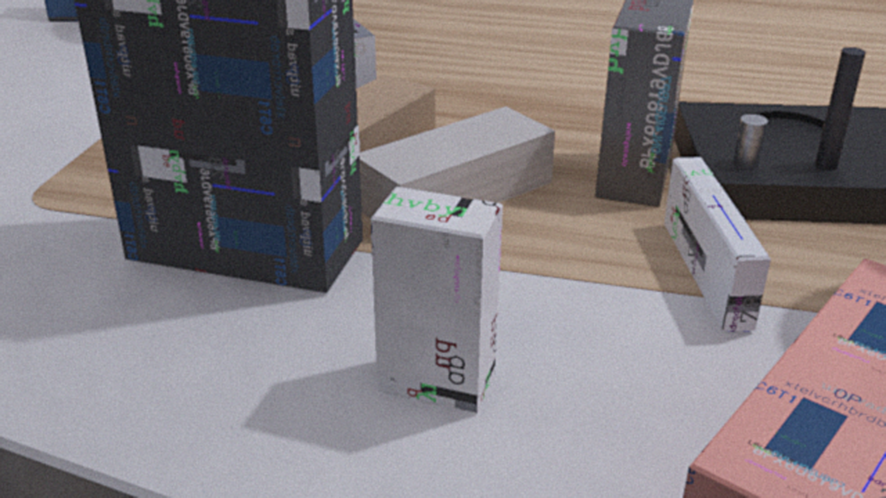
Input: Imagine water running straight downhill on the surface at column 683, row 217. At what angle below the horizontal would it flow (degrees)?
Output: 90
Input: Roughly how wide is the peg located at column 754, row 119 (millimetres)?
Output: 10
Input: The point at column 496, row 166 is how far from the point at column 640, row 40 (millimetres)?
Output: 72
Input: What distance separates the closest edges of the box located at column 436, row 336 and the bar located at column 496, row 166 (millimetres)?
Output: 69
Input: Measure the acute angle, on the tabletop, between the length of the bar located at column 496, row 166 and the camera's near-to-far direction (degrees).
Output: 52
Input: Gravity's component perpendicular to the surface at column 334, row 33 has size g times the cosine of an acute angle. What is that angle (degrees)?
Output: 90
